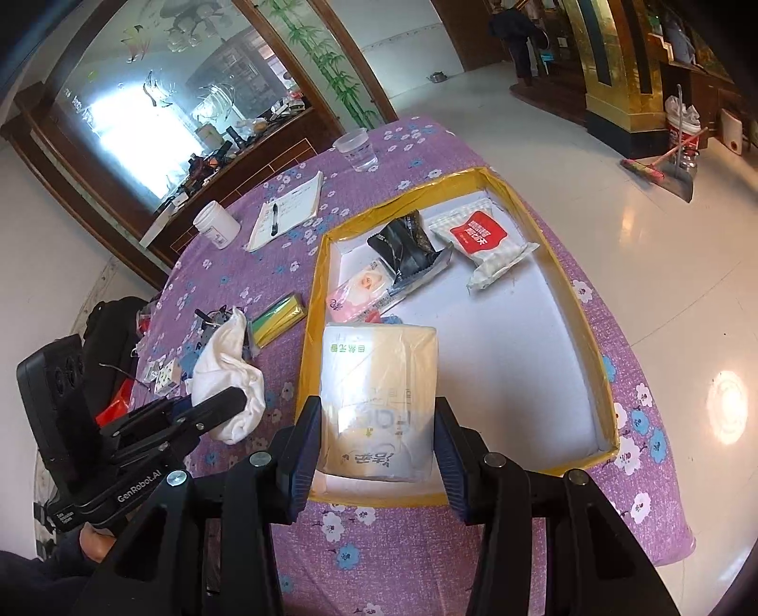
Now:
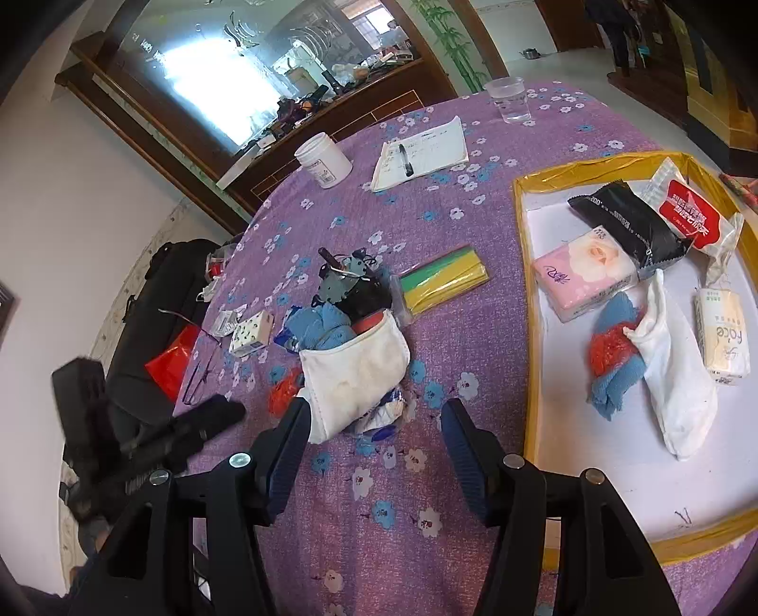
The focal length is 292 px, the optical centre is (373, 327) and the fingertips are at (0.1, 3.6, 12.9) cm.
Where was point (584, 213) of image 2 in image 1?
[377, 248]
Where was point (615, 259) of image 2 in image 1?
[378, 283]
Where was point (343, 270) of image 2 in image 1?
[213, 323]
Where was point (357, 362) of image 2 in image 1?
[216, 384]
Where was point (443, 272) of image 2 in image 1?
[275, 314]
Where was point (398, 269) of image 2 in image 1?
[253, 316]
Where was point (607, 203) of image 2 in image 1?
[387, 236]
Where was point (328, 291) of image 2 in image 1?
[206, 339]
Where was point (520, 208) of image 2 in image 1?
[326, 256]
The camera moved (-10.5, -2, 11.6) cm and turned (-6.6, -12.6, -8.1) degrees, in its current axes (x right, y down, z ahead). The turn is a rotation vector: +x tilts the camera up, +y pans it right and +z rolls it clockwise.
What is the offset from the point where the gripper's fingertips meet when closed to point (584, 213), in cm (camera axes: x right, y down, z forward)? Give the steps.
In image 1: (377, 248)
Lens distortion: too large to triangulate
Estimated depth: about 20.2 cm
Right of the camera: about 19.5 cm
Down from the camera: about -10.5 cm
Offset = (right, down, depth) - fingertips = (19.5, -10.5, 20.2) - (0.1, 3.6, 12.9) = (19.4, -14.1, 7.3) cm
Between the fingers? no
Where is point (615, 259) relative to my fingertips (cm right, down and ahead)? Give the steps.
In image 1: (378, 283)
Lens distortion: too large to triangulate
Estimated depth: about 15.7 cm
Right of the camera: about 18.0 cm
Down from the camera: about -5.1 cm
Offset = (right, down, depth) - fingertips = (18.0, -5.1, 15.7) - (0.1, 3.6, 12.9) = (17.9, -8.7, 2.8) cm
Between the fingers? no
